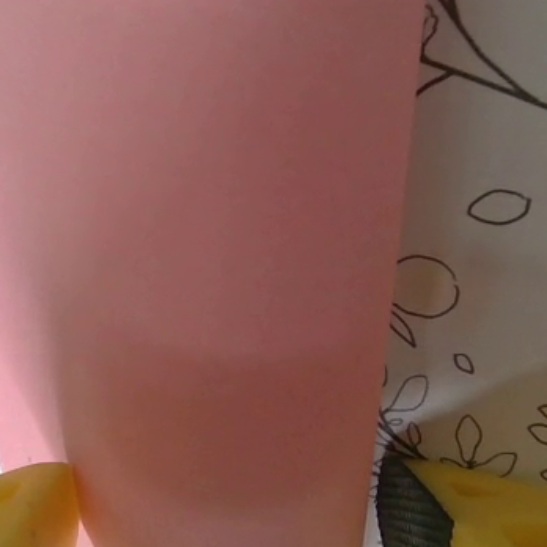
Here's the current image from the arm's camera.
1. Quick one: depth of the strip at pixel (162,159)? Use a full sentence.
The picture puts the strip at pixel (162,159) at a depth of 6.3 cm.
2. Which way in the onboard image, up or down, gets the tool pointing at the strip at pixel (162,159)? Use a full sentence.
In image space, the end effector points at the strip at pixel (162,159) after moving up.
3. Relative to the gripper, how far over to the left or right is the strip at pixel (162,159)? Use a full sentence.
Measured left/right from the fingertips, the strip at pixel (162,159) sits 0.8 cm left.
